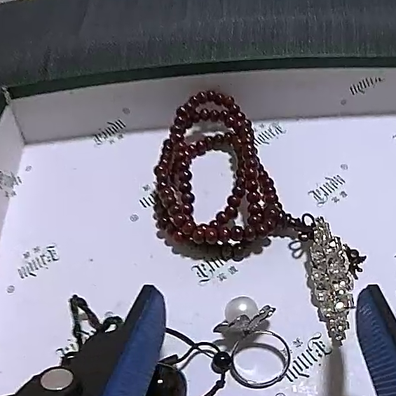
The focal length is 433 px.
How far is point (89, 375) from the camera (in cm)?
7.6
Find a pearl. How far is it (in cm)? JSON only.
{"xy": [242, 311], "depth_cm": 14.2}
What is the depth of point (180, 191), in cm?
16.9
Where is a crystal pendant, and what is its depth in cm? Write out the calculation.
Pixel: (328, 276)
Edges: (310, 280), (356, 274)
Apparent size = √((356 - 310)² + (280 - 274)²) = 46 px
Real size ≈ 1.7 cm
Distance from the camera = focal length · real size / apparent size = 433 · 1.7 / 46 = 16.0 cm
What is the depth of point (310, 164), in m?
0.19
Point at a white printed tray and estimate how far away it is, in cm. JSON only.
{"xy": [80, 241], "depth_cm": 16.2}
